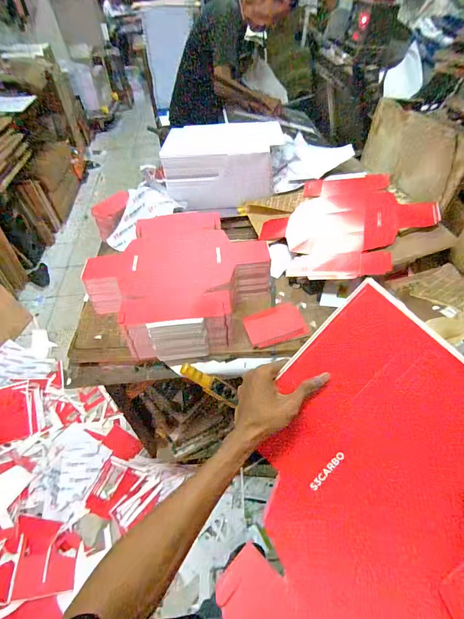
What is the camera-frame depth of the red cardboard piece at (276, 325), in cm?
84.1
